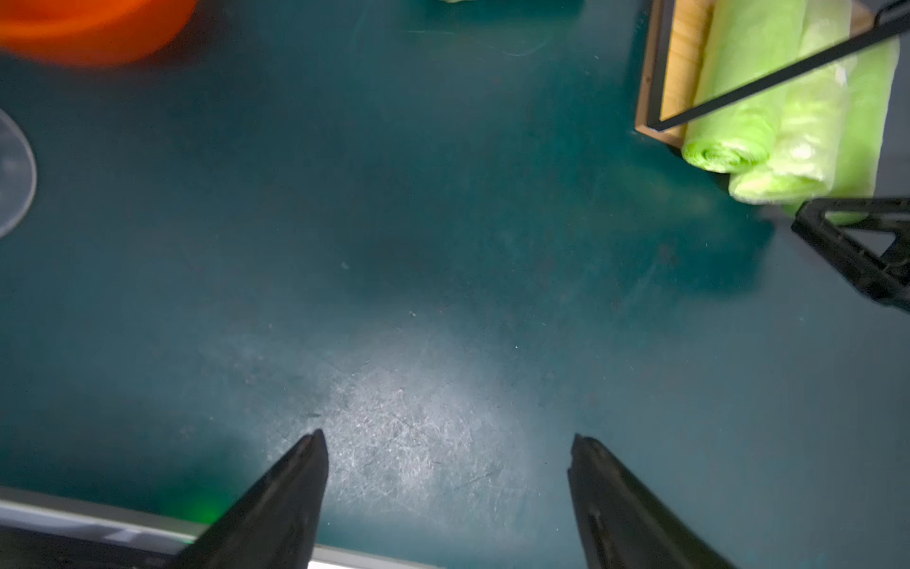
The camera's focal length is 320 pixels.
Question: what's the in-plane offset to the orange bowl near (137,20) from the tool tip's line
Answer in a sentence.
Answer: The in-plane displacement between the gripper axis and the orange bowl amounts to 11.7 cm to the left and 11.4 cm up.

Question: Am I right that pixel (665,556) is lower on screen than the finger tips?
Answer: Yes.

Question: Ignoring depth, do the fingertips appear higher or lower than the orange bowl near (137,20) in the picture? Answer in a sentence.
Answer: In the picture, the fingertips appear lower than the orange bowl near (137,20).

